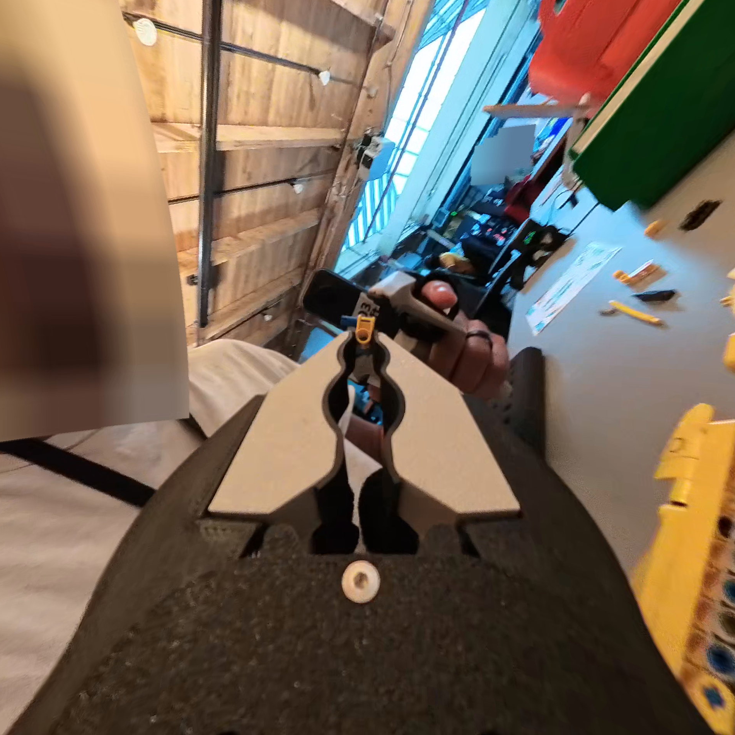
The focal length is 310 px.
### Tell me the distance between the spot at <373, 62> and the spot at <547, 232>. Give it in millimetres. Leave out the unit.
5107

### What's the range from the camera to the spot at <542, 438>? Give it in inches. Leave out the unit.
10.5

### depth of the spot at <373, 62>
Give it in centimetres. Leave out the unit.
410.8

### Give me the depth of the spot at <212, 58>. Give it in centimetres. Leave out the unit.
214.2

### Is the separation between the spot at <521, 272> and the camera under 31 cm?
no

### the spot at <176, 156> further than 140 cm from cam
yes

